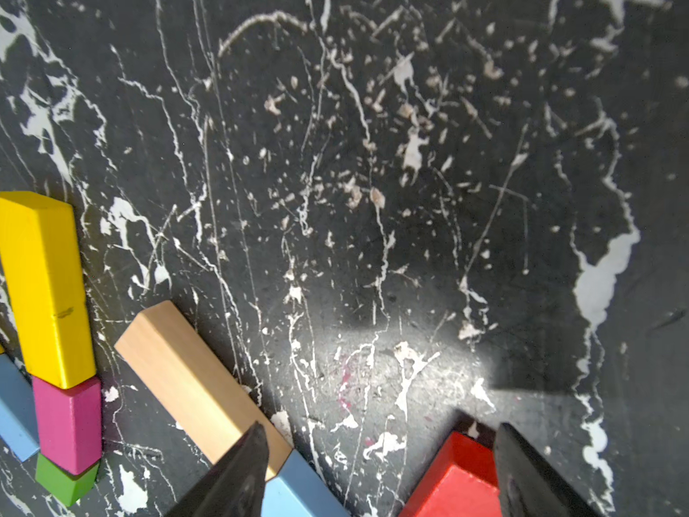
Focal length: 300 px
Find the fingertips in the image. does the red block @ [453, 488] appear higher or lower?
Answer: Lower
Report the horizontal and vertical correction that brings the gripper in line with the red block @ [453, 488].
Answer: Right 1.0 inches; down 1.1 inches
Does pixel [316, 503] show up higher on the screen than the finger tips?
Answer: No
